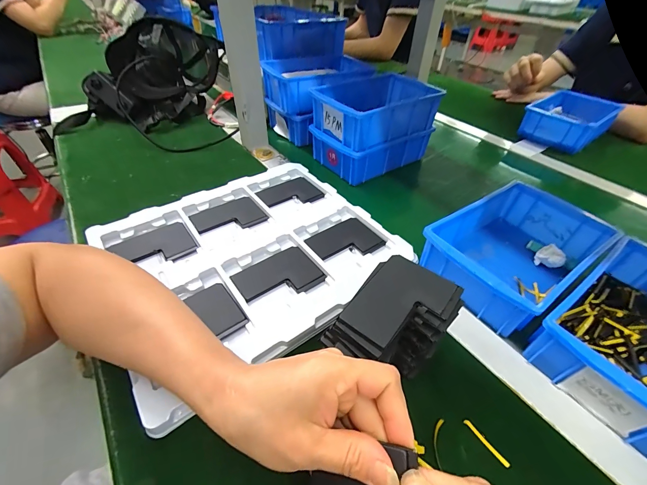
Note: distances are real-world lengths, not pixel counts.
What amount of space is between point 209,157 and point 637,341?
2.094ft

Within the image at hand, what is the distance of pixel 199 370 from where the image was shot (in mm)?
194

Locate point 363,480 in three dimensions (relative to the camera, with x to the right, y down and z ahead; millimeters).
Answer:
(22, 129, 161)

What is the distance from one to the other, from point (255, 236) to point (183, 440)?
8.93 inches

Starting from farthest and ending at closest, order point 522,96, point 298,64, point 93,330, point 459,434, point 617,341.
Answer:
point 522,96 > point 298,64 > point 617,341 > point 459,434 > point 93,330

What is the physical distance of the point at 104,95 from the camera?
633mm

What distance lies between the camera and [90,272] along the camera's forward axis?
23.9 centimetres

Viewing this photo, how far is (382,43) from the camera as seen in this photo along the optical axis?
1086 millimetres

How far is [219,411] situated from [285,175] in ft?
1.26

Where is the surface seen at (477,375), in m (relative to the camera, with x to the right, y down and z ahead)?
(0.144, 0.125, 0.279)

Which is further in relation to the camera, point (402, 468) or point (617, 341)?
point (617, 341)

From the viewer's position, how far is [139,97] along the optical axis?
0.66 metres

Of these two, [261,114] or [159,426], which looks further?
[261,114]

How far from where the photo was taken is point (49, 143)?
1652mm

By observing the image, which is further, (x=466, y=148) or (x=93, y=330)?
(x=466, y=148)

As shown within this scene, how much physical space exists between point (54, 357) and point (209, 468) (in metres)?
1.15

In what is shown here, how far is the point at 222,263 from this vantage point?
350 mm

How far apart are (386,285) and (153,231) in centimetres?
31.3

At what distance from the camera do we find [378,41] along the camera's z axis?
1.08m

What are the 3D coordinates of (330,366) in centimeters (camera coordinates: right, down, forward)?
(0.4, 7.3, 17.6)

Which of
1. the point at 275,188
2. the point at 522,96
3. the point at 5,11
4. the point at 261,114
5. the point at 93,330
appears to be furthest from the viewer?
the point at 5,11

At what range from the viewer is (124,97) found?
2.057 feet

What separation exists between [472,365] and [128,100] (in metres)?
0.78
